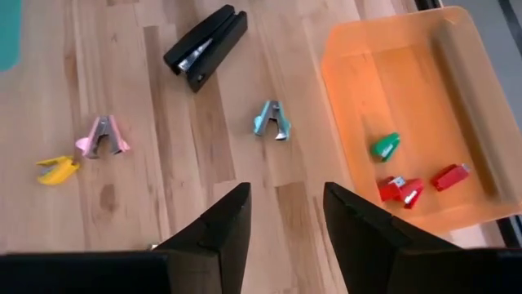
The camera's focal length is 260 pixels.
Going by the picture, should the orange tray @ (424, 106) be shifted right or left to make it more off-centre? right
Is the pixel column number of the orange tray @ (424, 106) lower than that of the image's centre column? no
